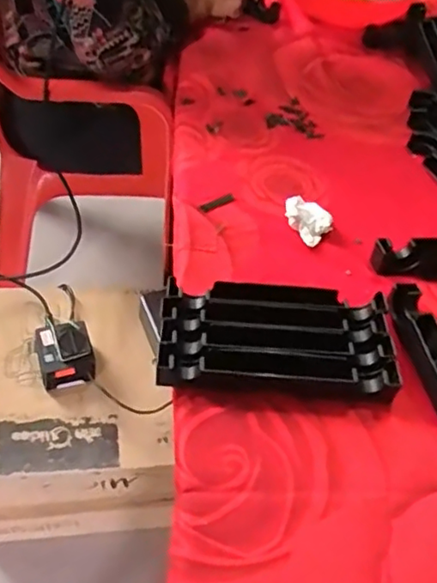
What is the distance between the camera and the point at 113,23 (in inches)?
30.61

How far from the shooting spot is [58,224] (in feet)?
4.081

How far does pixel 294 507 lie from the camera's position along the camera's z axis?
1.505ft

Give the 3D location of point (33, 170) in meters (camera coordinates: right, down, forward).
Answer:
(-0.315, -0.206, 1.011)

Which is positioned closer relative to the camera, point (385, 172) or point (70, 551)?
point (385, 172)

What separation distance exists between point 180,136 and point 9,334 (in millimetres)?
391

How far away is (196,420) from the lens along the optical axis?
0.497 meters

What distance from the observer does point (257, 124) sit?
0.802 m

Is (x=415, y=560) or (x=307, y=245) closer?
(x=415, y=560)

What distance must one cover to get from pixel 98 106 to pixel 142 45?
0.345 feet

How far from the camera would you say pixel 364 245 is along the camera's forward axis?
667mm

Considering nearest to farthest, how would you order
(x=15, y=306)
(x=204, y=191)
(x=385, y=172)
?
(x=204, y=191), (x=385, y=172), (x=15, y=306)

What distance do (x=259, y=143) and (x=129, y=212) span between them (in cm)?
51.0

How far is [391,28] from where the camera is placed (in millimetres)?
993

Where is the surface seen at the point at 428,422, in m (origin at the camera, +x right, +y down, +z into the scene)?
(0.172, 0.107, 0.518)

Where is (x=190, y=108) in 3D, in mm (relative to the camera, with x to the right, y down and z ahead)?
(-39, -250, 818)

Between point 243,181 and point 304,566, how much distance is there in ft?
1.391

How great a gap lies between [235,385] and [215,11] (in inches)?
27.87

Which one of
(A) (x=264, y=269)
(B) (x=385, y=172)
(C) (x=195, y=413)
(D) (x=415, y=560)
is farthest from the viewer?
(B) (x=385, y=172)

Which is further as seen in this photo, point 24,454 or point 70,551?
point 70,551

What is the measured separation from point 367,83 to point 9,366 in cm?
67.0

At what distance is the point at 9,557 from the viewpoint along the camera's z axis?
868mm

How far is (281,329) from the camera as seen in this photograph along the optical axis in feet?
1.753
